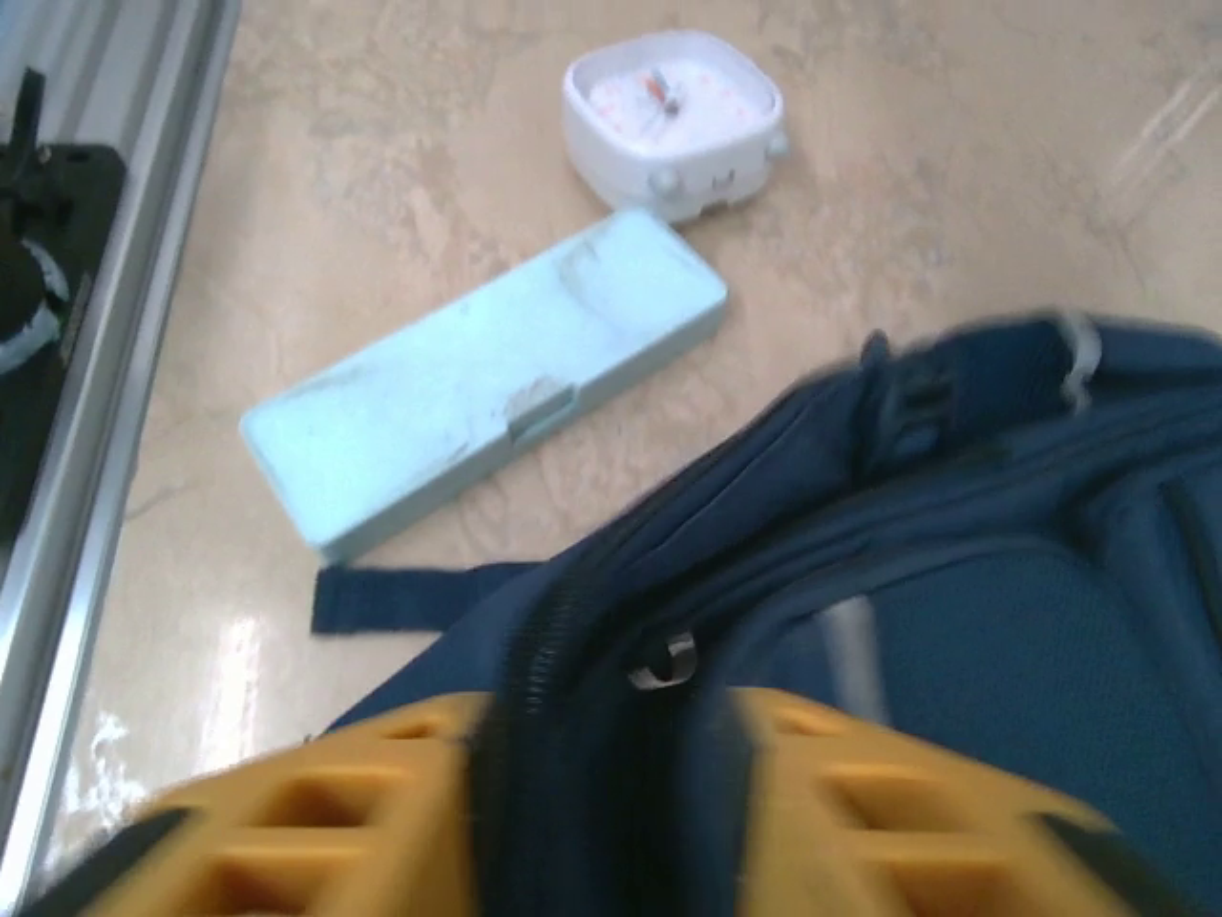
Determine the physical width of the pale blue pencil case. I need it in mm.
=> 67 mm.
Measure longest side of the pale blue pencil case. I need it in mm.
=> 193 mm.
Compute the norm of the vector from the small white clock at (x=673, y=119) to the pale blue pencil case at (x=487, y=392). I need it in mm.
=> 155 mm.
What is the distance between the camera and the dark strap, in mm?
=> 273 mm.
Give the depth of the pale blue pencil case relative to the camera. I need it in mm.
=> 288 mm.
